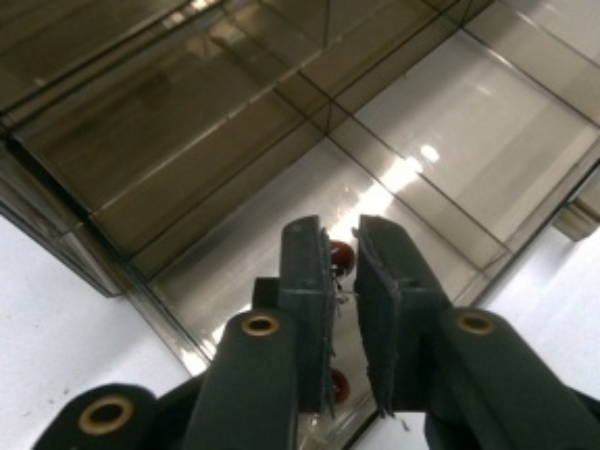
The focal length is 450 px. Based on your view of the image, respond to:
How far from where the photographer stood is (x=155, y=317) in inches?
4.81

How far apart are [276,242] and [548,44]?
0.128 m

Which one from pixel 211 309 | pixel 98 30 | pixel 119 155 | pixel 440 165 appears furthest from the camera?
pixel 440 165

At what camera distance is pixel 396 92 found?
0.513ft

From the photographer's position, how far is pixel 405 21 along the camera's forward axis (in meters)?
0.137

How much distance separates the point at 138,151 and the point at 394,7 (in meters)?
0.084

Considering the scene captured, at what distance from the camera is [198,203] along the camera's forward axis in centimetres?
12.3

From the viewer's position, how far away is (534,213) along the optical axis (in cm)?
14.0

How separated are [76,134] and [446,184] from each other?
10.7 cm

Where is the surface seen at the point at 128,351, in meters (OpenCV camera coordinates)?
(-0.046, 0.034, 0.120)

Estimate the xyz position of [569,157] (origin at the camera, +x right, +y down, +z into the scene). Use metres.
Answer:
(0.088, -0.022, 0.148)

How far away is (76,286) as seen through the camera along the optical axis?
5.00 inches

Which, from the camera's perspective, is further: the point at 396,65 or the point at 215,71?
the point at 396,65

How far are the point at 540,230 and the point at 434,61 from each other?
2.78 inches

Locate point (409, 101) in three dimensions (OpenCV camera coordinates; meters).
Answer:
(0.037, -0.042, 0.155)

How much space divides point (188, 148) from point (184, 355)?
0.054 meters

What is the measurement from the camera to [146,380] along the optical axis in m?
0.117

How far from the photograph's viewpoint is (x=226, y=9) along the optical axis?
0.084 metres

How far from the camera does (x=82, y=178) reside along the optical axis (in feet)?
0.280

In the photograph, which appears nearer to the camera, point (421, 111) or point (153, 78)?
point (153, 78)

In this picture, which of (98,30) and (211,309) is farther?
(211,309)

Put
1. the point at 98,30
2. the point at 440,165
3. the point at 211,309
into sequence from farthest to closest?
the point at 440,165
the point at 211,309
the point at 98,30
